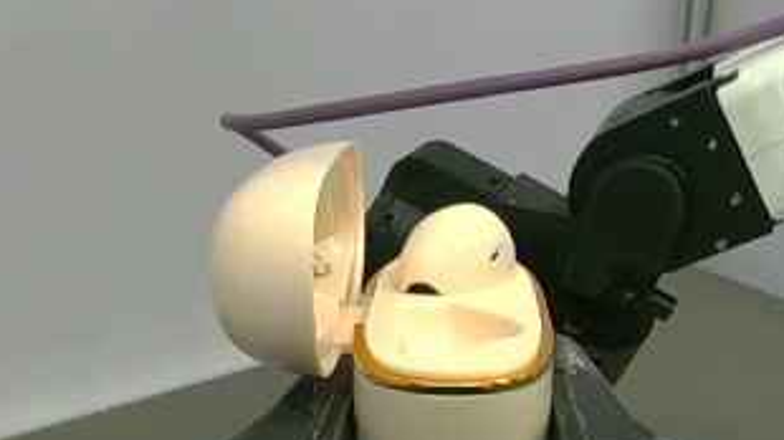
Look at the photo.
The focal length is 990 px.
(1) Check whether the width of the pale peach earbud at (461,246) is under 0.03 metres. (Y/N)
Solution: Y
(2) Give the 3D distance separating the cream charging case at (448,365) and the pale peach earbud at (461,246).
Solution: 0.020 metres
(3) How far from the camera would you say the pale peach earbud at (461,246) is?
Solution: 0.129 metres
